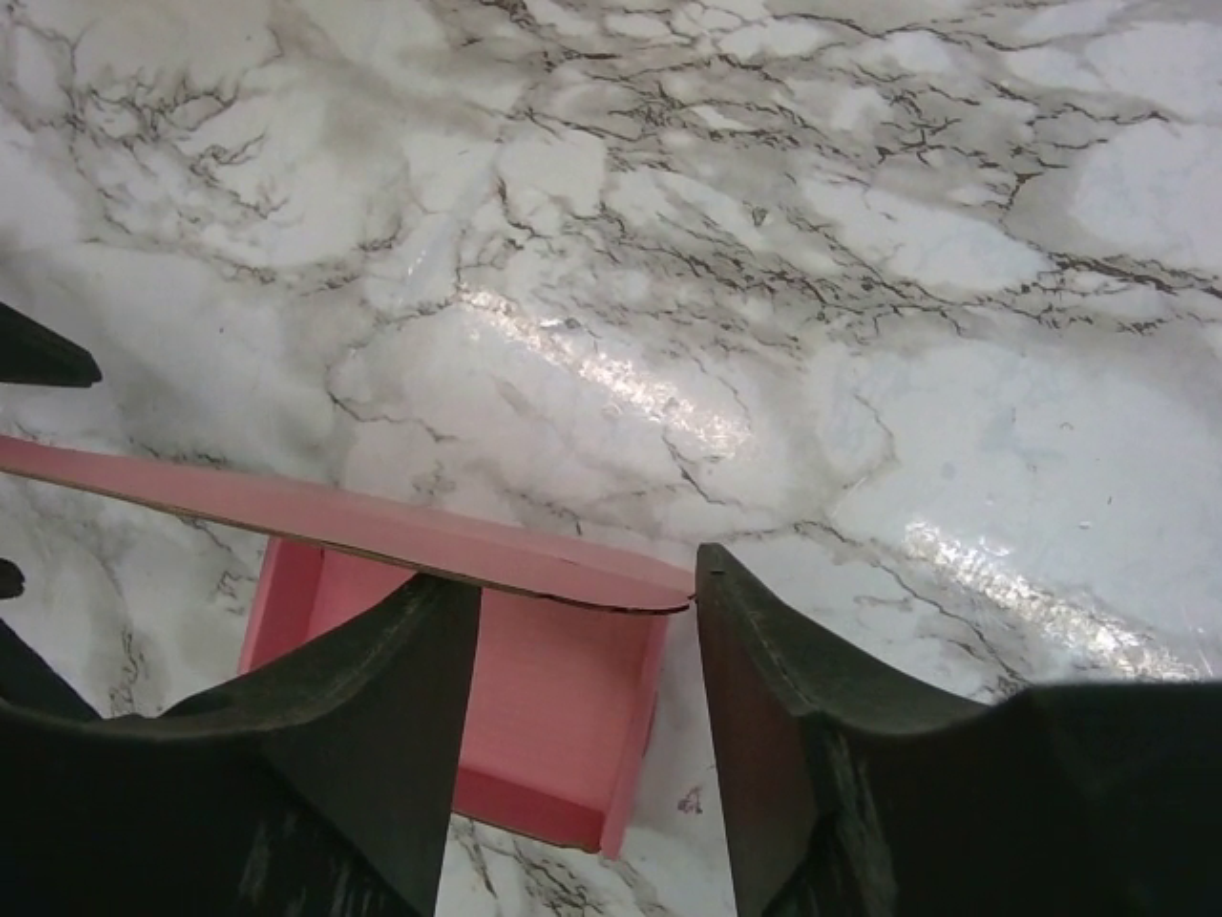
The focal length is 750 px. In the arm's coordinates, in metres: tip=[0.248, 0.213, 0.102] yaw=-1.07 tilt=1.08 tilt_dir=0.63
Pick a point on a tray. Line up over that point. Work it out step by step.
Tray: pixel (547, 696)
Spot straight below the gripper: (659, 576)
Error right in the picture: about -0.038 m
Error up in the picture: about -0.036 m
Picture right, in the arm's axes = (cos(yaw), sin(yaw)) = (cos(-1.07), sin(-1.07)) = (0.480, -0.877)
Picture up, in the arm's axes = (-sin(yaw), cos(yaw)) = (0.877, 0.480)
Move = error right * picture right + error up * picture up = -0.038 * (0.480, -0.877) + (-0.036) * (0.877, 0.480) = (-0.050, 0.016) m
Target = tip + move = (0.248, 0.213) + (-0.050, 0.016) = (0.198, 0.229) m
Length of the move = sqrt((-0.050)^2 + 0.016^2) = 0.052 m
Already lined up (within 0.02 m)? 0.052 >= 0.02, so no
